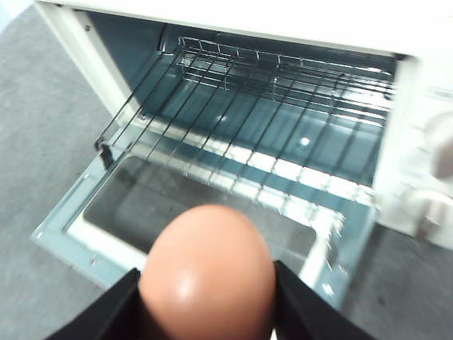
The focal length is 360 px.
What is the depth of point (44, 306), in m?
0.372
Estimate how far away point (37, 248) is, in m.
0.414
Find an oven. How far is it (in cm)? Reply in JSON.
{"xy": [314, 127], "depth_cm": 36.8}
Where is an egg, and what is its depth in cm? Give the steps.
Pixel: (208, 286)
Endpoints: (140, 293), (275, 293)
Span in the image = 275 - 140 = 135 px
True span ≈ 3.8 cm
Distance = focal length · true span / span in the image = 360 · 3.8 / 135 = 10.1 cm
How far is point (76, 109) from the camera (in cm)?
52.5
